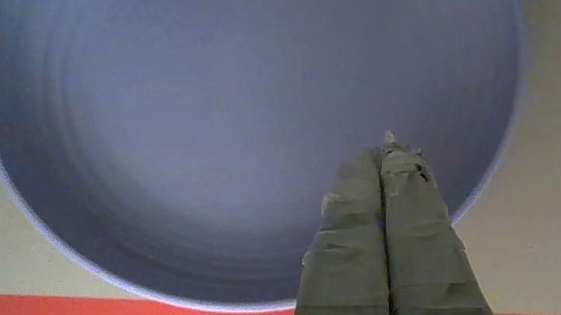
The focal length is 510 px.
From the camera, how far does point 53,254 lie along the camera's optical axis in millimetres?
201

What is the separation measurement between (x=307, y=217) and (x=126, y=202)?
0.226 ft

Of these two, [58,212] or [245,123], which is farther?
[245,123]

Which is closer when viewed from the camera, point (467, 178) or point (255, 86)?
point (467, 178)

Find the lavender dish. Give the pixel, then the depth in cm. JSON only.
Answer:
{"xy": [241, 100], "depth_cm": 21.4}

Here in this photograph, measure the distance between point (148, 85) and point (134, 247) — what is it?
7.0 centimetres

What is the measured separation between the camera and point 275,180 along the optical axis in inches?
7.93

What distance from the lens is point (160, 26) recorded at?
0.747ft

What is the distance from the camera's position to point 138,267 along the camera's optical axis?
17.5cm

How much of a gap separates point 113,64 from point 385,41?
0.374 ft

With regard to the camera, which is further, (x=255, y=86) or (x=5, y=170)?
(x=255, y=86)

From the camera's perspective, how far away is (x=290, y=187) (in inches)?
7.86

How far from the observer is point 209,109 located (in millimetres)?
214

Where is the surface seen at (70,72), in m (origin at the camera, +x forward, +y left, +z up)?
(0.215, 0.083, 0.034)

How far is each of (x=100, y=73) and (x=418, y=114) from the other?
131 millimetres

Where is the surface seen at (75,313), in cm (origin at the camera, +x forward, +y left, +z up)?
(19.4, 7.6, -5.9)

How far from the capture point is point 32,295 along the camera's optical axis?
0.197m

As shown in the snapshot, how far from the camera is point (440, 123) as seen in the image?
0.198m
